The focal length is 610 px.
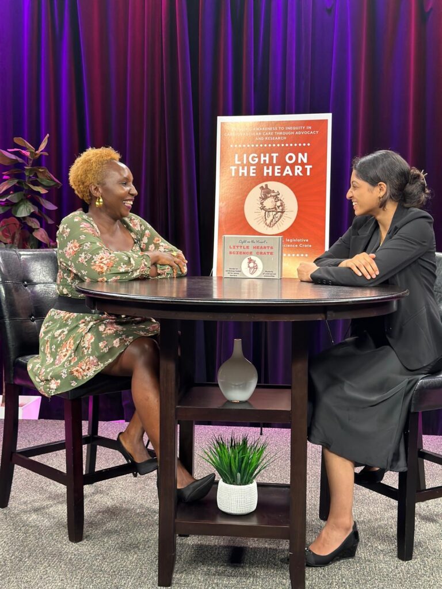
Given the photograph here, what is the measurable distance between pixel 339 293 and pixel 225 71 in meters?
2.35

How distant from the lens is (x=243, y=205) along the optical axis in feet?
11.8

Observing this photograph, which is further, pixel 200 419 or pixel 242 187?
pixel 242 187

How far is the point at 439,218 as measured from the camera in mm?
3611

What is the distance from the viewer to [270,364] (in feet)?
12.5

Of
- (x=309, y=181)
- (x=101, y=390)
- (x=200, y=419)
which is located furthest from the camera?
(x=309, y=181)

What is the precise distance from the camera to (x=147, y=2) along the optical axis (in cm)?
374

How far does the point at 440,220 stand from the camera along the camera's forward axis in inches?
142

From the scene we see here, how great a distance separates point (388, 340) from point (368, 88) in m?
2.06

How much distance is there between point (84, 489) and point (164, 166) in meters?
2.04

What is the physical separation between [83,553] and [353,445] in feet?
3.23

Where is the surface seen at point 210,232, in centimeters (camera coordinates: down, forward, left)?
(-39, 386, 7)

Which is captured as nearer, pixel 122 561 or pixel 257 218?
pixel 122 561

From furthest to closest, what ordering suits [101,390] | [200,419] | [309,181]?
[309,181]
[101,390]
[200,419]

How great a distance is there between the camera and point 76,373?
2.18m

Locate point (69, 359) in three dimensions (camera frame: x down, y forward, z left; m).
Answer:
(0.24, 2.22, 0.55)

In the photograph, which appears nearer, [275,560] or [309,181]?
[275,560]

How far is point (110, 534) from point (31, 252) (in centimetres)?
120

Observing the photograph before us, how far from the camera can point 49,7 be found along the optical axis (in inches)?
152

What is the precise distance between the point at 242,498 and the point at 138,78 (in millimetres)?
2816

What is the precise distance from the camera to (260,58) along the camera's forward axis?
3.71 meters

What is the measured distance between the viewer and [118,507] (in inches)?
98.7

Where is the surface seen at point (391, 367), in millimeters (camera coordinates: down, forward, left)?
(243, 2035, -563)
